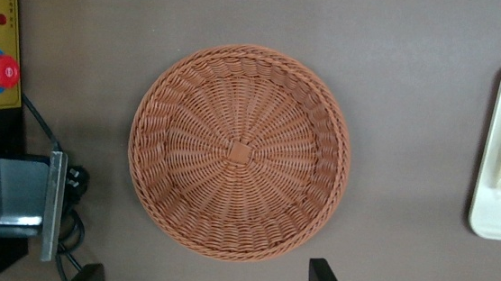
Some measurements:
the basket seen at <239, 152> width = 29.1 centimeters.
